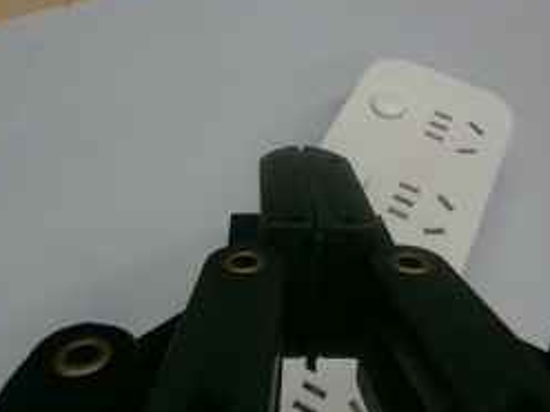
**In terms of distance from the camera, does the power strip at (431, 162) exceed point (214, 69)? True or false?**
False

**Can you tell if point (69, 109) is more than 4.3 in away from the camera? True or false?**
True

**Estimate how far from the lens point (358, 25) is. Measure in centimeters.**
28.7 cm

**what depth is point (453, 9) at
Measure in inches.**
11.8 in

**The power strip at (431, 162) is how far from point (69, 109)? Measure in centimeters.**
17.5 cm

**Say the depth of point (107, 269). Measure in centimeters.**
19.6 cm

